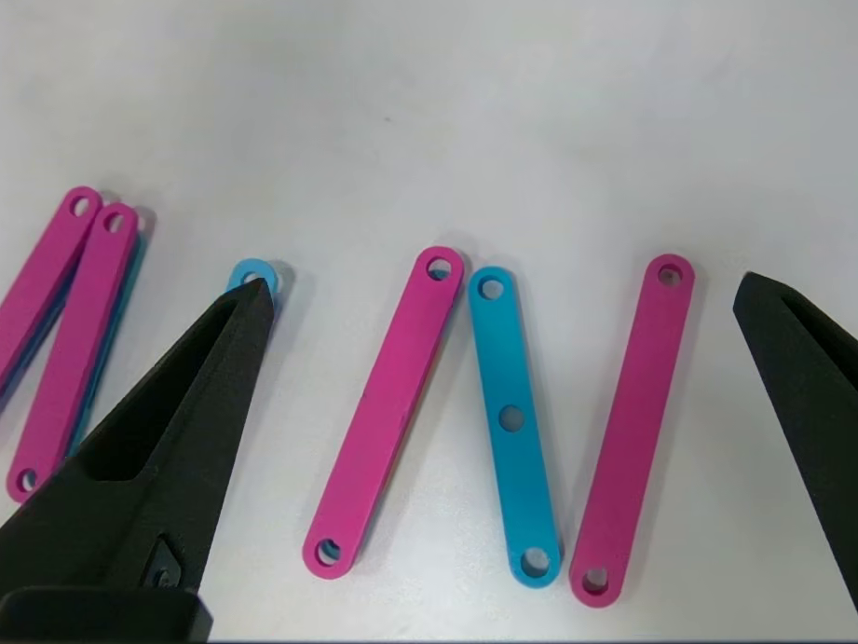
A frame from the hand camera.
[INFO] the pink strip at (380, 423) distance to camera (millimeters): 223
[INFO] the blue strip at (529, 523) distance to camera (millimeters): 211
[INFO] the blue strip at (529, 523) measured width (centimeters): 1.7
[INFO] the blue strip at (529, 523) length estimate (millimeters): 116
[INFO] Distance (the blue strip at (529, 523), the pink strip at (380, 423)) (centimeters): 6.4
